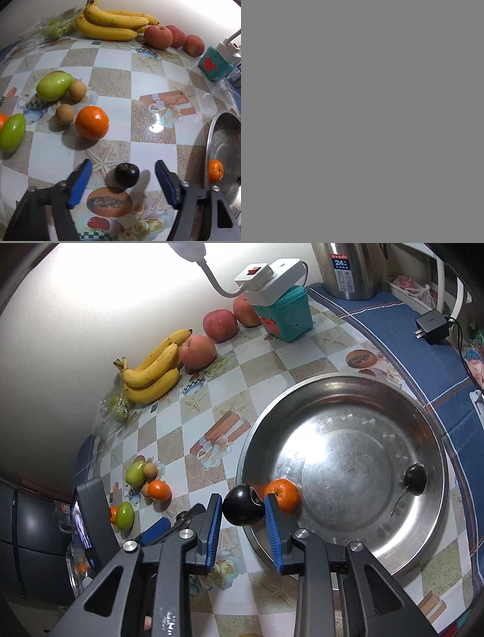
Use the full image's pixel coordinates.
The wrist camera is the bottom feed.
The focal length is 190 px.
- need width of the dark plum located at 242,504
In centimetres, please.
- I'd say 2.8 centimetres.
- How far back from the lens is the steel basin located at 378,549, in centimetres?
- That's 13.5 centimetres.
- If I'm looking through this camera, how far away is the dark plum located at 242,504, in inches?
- Looks like 4.8 inches.
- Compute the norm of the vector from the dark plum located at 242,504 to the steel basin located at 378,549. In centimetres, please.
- I'd say 16.0 centimetres.
